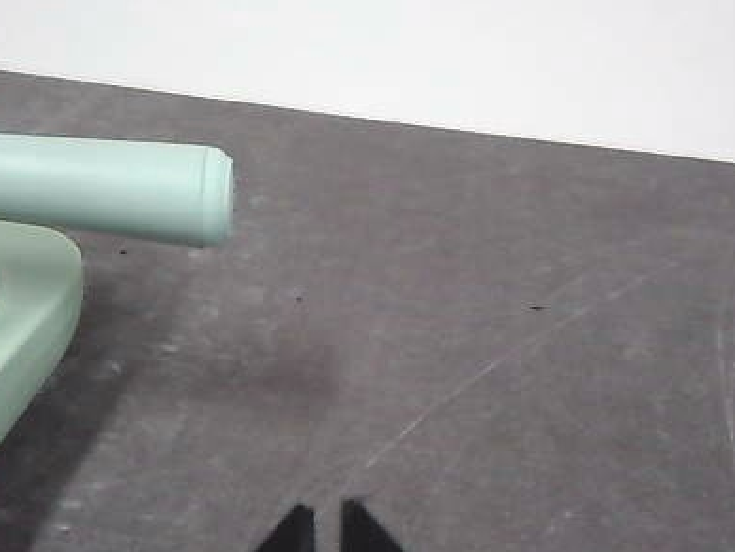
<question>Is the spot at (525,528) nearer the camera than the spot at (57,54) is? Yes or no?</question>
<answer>Yes.</answer>
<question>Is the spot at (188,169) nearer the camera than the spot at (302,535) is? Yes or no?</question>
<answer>No.</answer>
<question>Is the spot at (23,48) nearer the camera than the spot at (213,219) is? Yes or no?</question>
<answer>No.</answer>
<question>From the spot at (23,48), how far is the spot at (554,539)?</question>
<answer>63.6 centimetres.</answer>
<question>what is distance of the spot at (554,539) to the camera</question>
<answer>31.2 centimetres.</answer>
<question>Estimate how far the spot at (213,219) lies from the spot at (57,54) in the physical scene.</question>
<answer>55.3 centimetres.</answer>
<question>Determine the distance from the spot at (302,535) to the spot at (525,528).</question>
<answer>22.7 centimetres.</answer>
